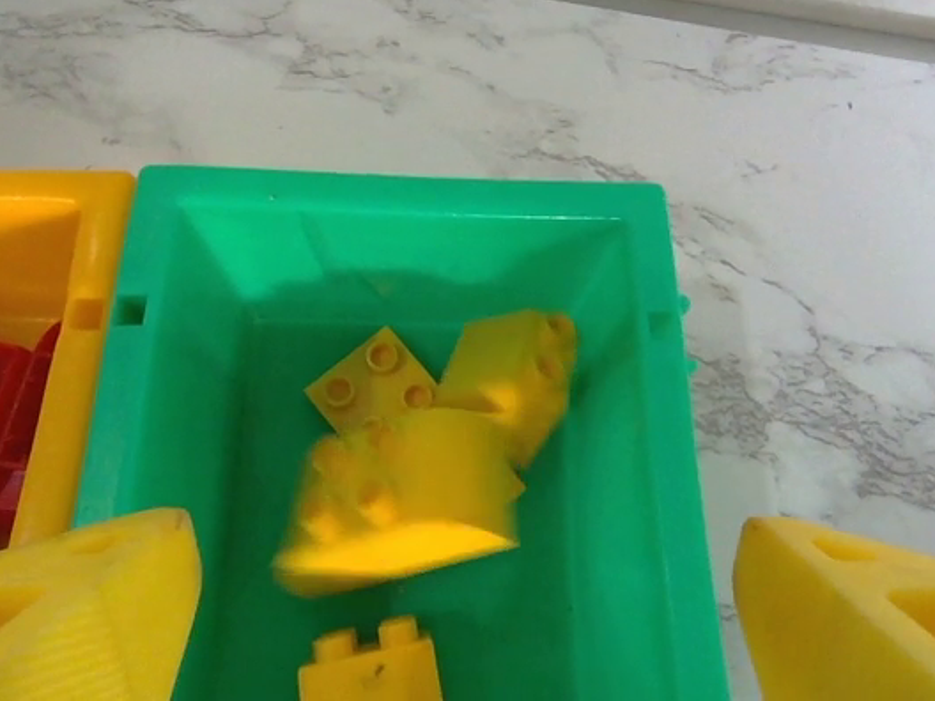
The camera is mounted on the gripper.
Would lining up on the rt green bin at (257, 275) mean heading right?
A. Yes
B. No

B. No

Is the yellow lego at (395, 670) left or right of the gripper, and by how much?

Left: 1.7 centimetres

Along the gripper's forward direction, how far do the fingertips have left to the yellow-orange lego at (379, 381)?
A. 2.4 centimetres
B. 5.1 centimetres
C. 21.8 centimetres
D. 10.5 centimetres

D. 10.5 centimetres

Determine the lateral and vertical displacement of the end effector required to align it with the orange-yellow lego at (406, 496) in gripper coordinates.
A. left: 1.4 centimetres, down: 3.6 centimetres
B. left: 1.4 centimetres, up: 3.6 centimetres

A. left: 1.4 centimetres, down: 3.6 centimetres

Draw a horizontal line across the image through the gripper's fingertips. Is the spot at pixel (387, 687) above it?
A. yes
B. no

B. no

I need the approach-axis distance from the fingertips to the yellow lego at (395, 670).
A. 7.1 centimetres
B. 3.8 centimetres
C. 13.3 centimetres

B. 3.8 centimetres

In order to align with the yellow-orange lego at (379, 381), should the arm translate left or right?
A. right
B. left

B. left

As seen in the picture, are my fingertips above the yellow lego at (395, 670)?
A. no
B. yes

B. yes

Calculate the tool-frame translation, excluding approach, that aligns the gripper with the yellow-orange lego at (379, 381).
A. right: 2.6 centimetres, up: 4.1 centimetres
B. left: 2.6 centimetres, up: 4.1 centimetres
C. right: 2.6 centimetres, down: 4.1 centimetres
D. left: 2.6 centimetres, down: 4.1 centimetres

D. left: 2.6 centimetres, down: 4.1 centimetres

